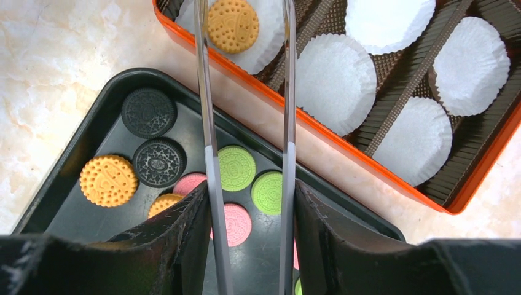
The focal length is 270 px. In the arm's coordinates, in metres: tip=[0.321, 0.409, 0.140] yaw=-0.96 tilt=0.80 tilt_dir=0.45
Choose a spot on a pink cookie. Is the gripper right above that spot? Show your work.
Pink cookie: at (238, 218)
Spot straight below the gripper: (237, 161)
Error right in the picture: about 0.000 m
Error up in the picture: about -0.059 m
Picture right, in the arm's axes = (cos(yaw), sin(yaw)) = (cos(-0.96), sin(-0.96)) = (0.574, -0.819)
Picture up, in the arm's axes = (-sin(yaw), cos(yaw)) = (0.819, 0.574)
Move = error right * picture right + error up * picture up = 0.000 * (0.574, -0.819) + (-0.059) * (0.819, 0.574) = (-0.048, -0.034) m
Goal = tip + move = (0.321, 0.409) + (-0.048, -0.034) = (0.273, 0.375) m
Length of the move = sqrt((-0.048)^2 + (-0.034)^2) = 0.059 m
Lined up (within 0.02 m)? 0.059 >= 0.02, so no
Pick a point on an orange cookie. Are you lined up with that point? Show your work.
Orange cookie: at (107, 176)
Spot straight below the gripper: (237, 161)
Error right in the picture: about -0.117 m
Error up in the picture: about -0.012 m
Picture right, in the arm's axes = (cos(yaw), sin(yaw)) = (cos(-0.96), sin(-0.96)) = (0.574, -0.819)
Picture up, in the arm's axes = (-sin(yaw), cos(yaw)) = (0.819, 0.574)
Move = error right * picture right + error up * picture up = -0.117 * (0.574, -0.819) + (-0.012) * (0.819, 0.574) = (-0.077, 0.089) m
Goal = tip + move = (0.321, 0.409) + (-0.077, 0.089) = (0.244, 0.498) m
Length of the move = sqrt((-0.077)^2 + 0.089^2) = 0.118 m
Lined up (within 0.02 m)? 0.118 >= 0.02, so no
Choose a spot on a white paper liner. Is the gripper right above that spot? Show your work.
White paper liner: at (471, 66)
Spot straight below the gripper: (237, 161)
Error right in the picture: about 0.244 m
Error up in the picture: about 0.098 m
Picture right, in the arm's axes = (cos(yaw), sin(yaw)) = (cos(-0.96), sin(-0.96)) = (0.574, -0.819)
Picture up, in the arm's axes = (-sin(yaw), cos(yaw)) = (0.819, 0.574)
Move = error right * picture right + error up * picture up = 0.244 * (0.574, -0.819) + 0.098 * (0.819, 0.574) = (0.220, -0.144) m
Goal = tip + move = (0.321, 0.409) + (0.220, -0.144) = (0.541, 0.265) m
Length of the move = sqrt(0.220^2 + (-0.144)^2) = 0.263 m
Lined up (within 0.02 m)? 0.263 >= 0.02, so no
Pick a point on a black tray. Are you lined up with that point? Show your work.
Black tray: at (60, 214)
Spot straight below the gripper: (237, 161)
Error right in the picture: about -0.166 m
Error up in the picture: about -0.050 m
Picture right, in the arm's axes = (cos(yaw), sin(yaw)) = (cos(-0.96), sin(-0.96)) = (0.574, -0.819)
Picture up, in the arm's axes = (-sin(yaw), cos(yaw)) = (0.819, 0.574)
Move = error right * picture right + error up * picture up = -0.166 * (0.574, -0.819) + (-0.050) * (0.819, 0.574) = (-0.136, 0.107) m
Goal = tip + move = (0.321, 0.409) + (-0.136, 0.107) = (0.185, 0.516) m
Length of the move = sqrt((-0.136)^2 + 0.107^2) = 0.173 m
Lined up (within 0.02 m)? 0.173 >= 0.02, so no
